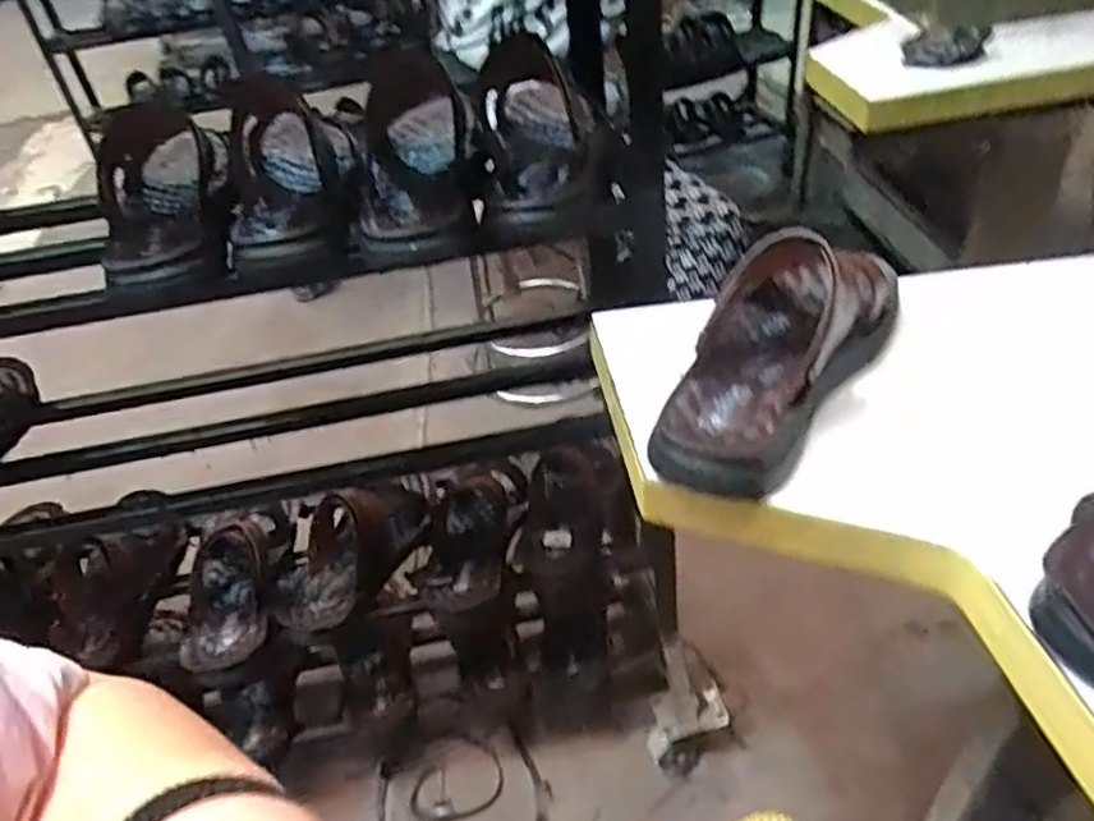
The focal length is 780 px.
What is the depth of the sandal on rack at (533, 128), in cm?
69.0
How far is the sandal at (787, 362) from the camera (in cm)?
52.1
